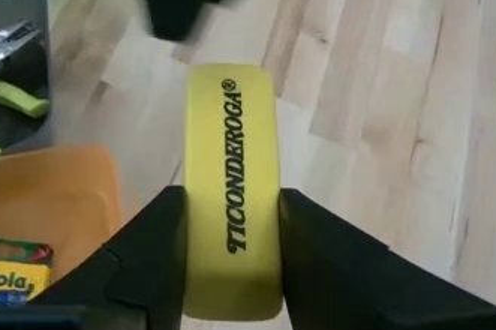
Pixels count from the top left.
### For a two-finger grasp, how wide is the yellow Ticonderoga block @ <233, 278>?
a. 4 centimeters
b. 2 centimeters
b

